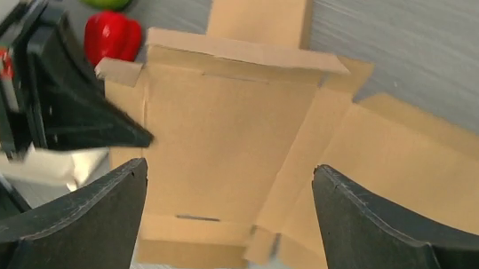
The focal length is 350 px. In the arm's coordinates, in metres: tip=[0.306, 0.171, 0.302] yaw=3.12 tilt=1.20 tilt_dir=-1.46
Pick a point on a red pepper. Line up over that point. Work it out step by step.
Red pepper: pixel (111, 35)
Spot straight below the gripper: (305, 206)
Offset right in the picture ≈ -0.262 m
Offset up in the picture ≈ 0.245 m
Picture right, in the arm's axes = (cos(yaw), sin(yaw)) = (cos(3.12), sin(3.12)) = (-1.000, 0.022)
Picture up, in the arm's axes = (-sin(yaw), cos(yaw)) = (-0.022, -1.000)
Move = offset right × picture right + offset up × picture up = -0.262 × (-1.000, 0.022) + 0.245 × (-0.022, -1.000) = (0.257, -0.251) m
Goal = tip + move = (0.306, 0.171) + (0.257, -0.251) = (0.563, -0.080) m
Length of the move = √(0.257² + (-0.251)²) = 0.359 m
Already lined up (within 0.02 m)? 0.359 ≥ 0.02, so no
